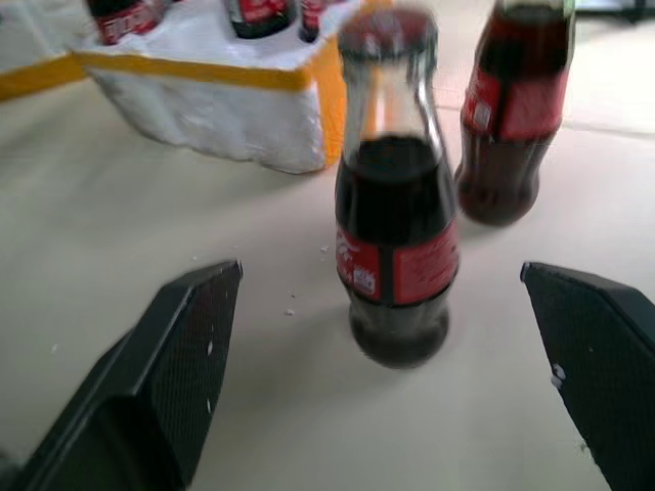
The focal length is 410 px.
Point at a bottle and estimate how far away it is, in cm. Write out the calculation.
Location: (396, 227)
Edge pixels: (336, 187), (452, 187)
Apparent size = 452 - 336 = 116 px
Physical size ≈ 4.3 cm
Depth = focal length · physical size / apparent size = 410 · 4.3 / 116 = 15.2 cm
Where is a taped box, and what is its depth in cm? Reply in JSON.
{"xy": [215, 92], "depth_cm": 29.4}
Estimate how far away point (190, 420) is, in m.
0.067
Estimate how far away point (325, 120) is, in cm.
30.8
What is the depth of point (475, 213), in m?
0.274
